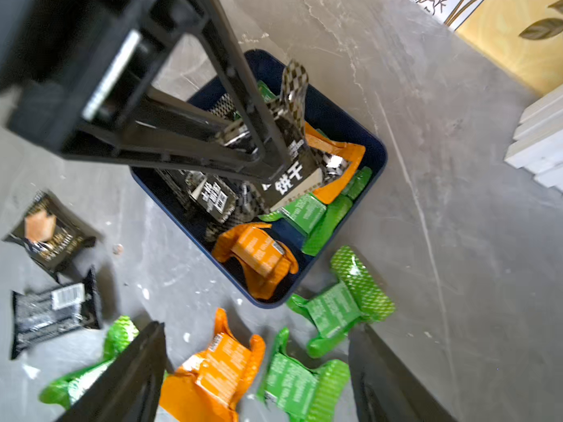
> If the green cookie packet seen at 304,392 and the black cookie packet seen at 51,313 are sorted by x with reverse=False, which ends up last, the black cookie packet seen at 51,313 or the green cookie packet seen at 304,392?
the green cookie packet
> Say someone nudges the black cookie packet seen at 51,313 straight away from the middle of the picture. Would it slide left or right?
left
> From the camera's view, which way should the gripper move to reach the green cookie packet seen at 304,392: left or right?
right
